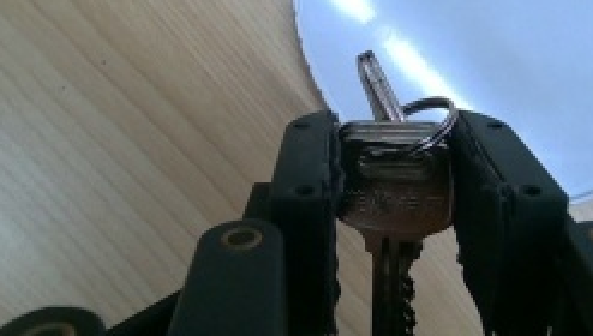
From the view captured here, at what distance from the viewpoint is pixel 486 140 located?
8.9 centimetres

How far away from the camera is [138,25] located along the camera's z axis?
0.669 feet

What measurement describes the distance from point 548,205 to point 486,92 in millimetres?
127

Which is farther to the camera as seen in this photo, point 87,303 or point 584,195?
point 87,303

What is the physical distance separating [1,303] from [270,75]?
0.14 m

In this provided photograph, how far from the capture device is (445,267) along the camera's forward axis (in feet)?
0.68

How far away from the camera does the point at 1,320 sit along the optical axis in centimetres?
21.7

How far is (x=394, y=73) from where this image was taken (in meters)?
0.19

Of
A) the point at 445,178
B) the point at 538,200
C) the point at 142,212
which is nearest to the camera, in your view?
the point at 538,200

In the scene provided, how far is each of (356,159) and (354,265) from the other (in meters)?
0.11

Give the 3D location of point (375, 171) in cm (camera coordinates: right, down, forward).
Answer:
(1.6, 0.1, 10.4)

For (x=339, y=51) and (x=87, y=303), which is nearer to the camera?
(x=339, y=51)

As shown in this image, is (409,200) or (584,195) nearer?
(409,200)

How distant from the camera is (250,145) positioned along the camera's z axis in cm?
20.6

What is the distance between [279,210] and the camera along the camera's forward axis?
3.07 inches

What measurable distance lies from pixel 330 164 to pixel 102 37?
149mm

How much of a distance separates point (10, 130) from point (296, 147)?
0.16 metres

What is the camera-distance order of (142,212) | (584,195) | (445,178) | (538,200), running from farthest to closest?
(142,212), (584,195), (445,178), (538,200)

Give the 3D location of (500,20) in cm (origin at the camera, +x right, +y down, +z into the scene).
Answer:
(7.8, -5.6, 18.8)

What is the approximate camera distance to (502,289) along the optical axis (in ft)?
0.25

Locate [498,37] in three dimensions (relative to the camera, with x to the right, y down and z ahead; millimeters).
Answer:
(77, -50, 189)

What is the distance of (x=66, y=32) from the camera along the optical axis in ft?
0.67

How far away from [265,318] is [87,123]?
171 mm
